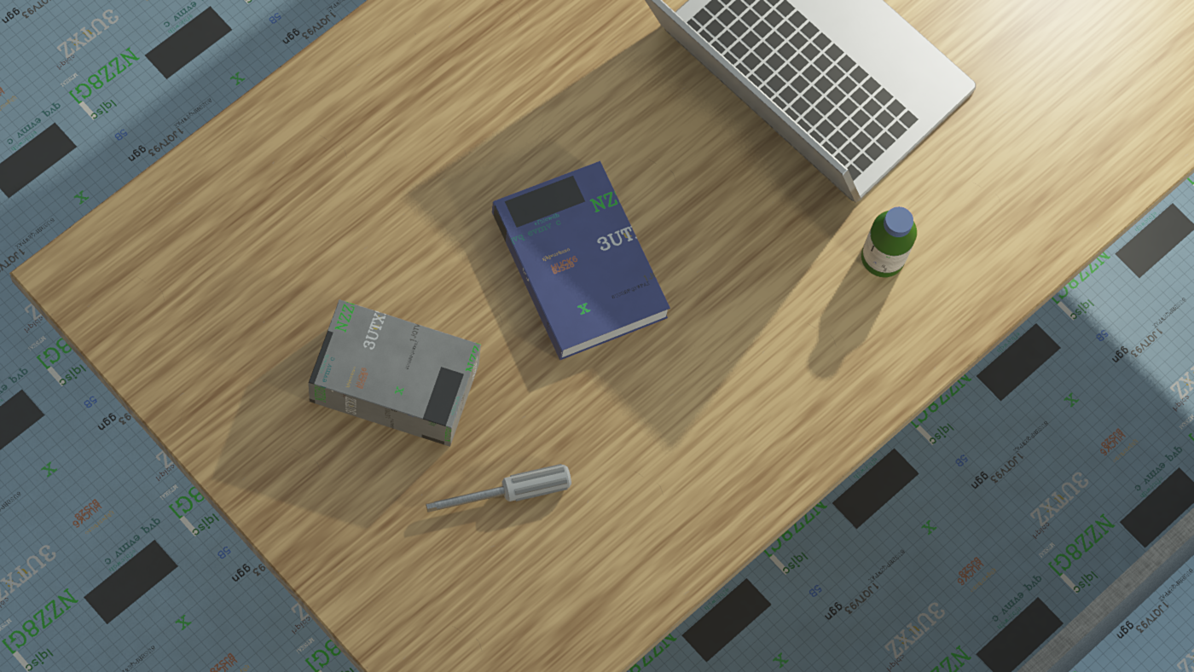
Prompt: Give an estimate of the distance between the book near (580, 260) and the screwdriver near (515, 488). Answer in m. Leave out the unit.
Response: 0.27

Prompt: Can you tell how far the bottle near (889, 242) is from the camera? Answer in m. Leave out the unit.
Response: 3.11

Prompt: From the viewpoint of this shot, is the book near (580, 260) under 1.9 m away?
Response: no

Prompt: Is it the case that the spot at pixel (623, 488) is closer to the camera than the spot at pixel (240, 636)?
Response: yes

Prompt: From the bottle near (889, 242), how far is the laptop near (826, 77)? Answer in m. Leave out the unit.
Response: 0.24

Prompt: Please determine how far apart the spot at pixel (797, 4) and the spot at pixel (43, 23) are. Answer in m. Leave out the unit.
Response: 1.14

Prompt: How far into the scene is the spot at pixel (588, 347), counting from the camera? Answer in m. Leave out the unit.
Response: 3.13

